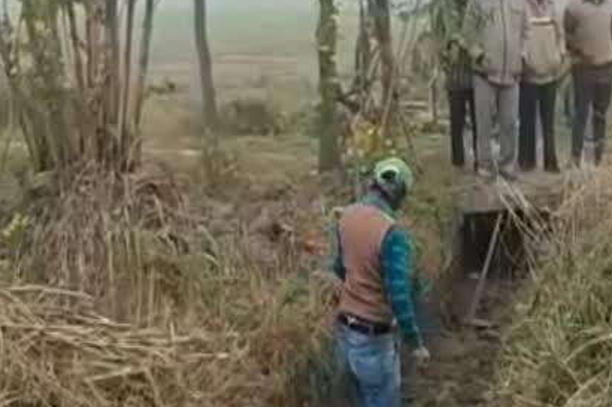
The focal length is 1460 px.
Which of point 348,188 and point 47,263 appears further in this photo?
point 348,188

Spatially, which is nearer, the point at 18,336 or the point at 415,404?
the point at 18,336

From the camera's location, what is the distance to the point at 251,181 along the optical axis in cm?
965

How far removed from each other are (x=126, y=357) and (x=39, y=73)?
3.17 meters

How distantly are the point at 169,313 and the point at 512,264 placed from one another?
309cm

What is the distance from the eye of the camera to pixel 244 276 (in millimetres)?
6887

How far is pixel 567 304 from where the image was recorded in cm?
623

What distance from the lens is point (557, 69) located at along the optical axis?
9780mm

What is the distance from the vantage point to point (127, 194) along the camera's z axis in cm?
750

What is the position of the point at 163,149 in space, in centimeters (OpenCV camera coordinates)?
(-95, -36, 988)

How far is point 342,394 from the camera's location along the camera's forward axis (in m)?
6.48

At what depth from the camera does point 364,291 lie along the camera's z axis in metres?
5.64

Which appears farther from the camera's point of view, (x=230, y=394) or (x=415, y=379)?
(x=415, y=379)

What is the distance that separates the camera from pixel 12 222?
7340 mm

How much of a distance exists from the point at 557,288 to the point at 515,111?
3.26 metres

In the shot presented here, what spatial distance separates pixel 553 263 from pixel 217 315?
1650 millimetres

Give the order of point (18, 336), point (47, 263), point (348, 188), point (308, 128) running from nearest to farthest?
point (18, 336) → point (47, 263) → point (348, 188) → point (308, 128)

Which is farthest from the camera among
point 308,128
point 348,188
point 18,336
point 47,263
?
point 308,128

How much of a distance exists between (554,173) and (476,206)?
829 millimetres

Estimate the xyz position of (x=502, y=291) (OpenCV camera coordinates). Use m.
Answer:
(1.18, 0.53, 8.73)

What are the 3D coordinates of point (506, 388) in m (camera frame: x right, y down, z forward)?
(0.80, 0.74, 5.80)

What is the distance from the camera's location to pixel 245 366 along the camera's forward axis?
6.02m

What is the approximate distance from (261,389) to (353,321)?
1.66 feet
